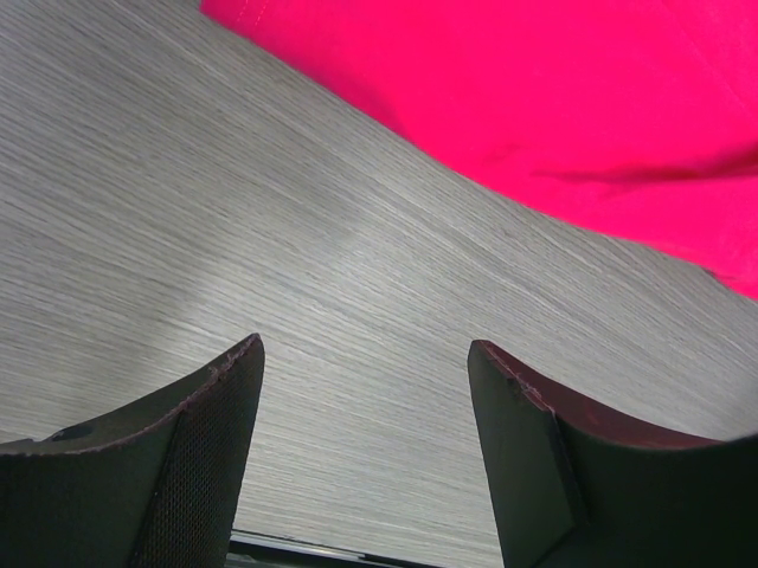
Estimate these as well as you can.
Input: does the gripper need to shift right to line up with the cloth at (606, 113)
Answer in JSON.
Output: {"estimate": true}
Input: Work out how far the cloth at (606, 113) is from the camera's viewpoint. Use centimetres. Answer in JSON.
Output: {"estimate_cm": 26}
